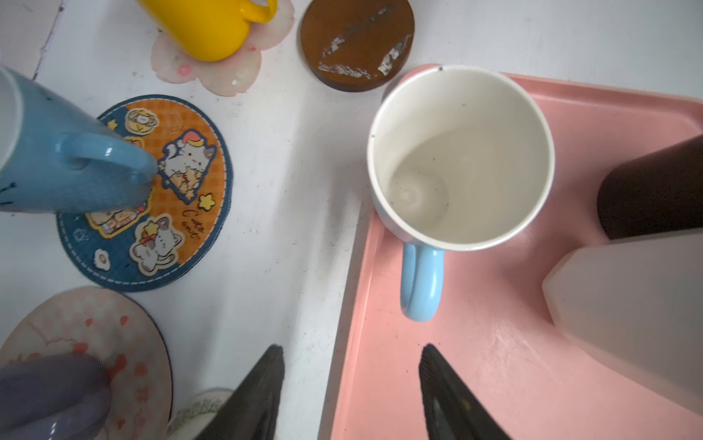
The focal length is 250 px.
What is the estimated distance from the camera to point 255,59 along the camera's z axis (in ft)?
0.818

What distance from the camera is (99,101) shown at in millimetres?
259

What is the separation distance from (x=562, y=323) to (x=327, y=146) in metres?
0.220

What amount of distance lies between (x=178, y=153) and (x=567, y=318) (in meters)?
0.340

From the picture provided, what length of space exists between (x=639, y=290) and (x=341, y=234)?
0.581 ft

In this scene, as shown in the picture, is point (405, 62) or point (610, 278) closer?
point (610, 278)

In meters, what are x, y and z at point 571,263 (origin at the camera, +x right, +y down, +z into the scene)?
(0.149, 0.031, 0.166)

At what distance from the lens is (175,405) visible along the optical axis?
0.209 m

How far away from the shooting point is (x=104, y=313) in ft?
0.731

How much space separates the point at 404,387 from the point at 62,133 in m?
0.284

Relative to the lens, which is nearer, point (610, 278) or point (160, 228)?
point (610, 278)

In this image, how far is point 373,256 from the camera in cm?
20.9

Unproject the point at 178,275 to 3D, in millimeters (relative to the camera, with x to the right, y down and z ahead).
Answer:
(-155, 51, 223)

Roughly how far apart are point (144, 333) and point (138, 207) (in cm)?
10.8

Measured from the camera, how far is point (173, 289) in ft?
0.734

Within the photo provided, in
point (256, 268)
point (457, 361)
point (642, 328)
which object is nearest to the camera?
point (642, 328)

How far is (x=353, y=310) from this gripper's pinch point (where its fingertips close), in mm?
104

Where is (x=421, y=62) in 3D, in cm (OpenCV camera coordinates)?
(6.8, -13.6, 23.6)

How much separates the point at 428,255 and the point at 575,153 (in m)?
0.194

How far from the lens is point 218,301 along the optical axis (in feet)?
0.718

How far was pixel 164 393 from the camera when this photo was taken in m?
0.208

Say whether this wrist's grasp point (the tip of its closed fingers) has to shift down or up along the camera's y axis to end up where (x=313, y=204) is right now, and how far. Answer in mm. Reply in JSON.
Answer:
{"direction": "up", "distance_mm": 59}

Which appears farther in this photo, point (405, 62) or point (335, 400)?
point (405, 62)

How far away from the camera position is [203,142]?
0.240 metres

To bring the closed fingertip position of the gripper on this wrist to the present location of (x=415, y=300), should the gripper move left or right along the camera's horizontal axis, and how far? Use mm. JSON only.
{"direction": "right", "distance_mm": 31}

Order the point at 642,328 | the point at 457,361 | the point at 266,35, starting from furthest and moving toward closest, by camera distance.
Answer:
the point at 266,35, the point at 457,361, the point at 642,328

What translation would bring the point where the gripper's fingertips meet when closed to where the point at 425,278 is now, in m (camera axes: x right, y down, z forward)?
(0.035, -0.023, 0.020)
